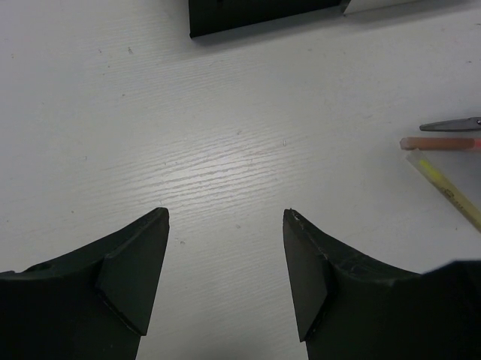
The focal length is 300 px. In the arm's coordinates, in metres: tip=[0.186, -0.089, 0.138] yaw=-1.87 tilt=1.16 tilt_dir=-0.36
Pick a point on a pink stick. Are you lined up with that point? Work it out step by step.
Pink stick: at (440, 143)
Spot straight below the gripper: (211, 237)
Error right in the image ≈ 0.245 m
Error up in the image ≈ 0.103 m
Image right, in the arm's axes = (cos(yaw), sin(yaw)) = (cos(-1.87), sin(-1.87)) = (-0.295, -0.956)
Image up, in the arm's axes = (-sin(yaw), cos(yaw)) = (0.956, -0.295)
Move = error right × image right + error up × image up = 0.245 × (-0.295, -0.956) + 0.103 × (0.956, -0.295) = (0.026, -0.265) m
Goal = tip + move = (0.186, -0.089) + (0.026, -0.265) = (0.212, -0.354) m
Distance to move = √(0.026² + (-0.265)²) = 0.266 m
Lined up (within 0.02 m)? 0.266 ≥ 0.02, so no
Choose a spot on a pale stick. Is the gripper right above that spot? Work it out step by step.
Pale stick: at (451, 193)
Spot straight below the gripper: (211, 237)
Error right in the image ≈ 0.250 m
Error up in the image ≈ 0.048 m
Image right, in the arm's axes = (cos(yaw), sin(yaw)) = (cos(-1.87), sin(-1.87)) = (-0.295, -0.956)
Image up, in the arm's axes = (-sin(yaw), cos(yaw)) = (0.956, -0.295)
Move = error right × image right + error up × image up = 0.250 × (-0.295, -0.956) + 0.048 × (0.956, -0.295) = (-0.028, -0.253) m
Goal = tip + move = (0.186, -0.089) + (-0.028, -0.253) = (0.158, -0.342) m
Distance to move = √((-0.028)² + (-0.253)²) = 0.255 m
Lined up (within 0.02 m)? 0.255 ≥ 0.02, so no
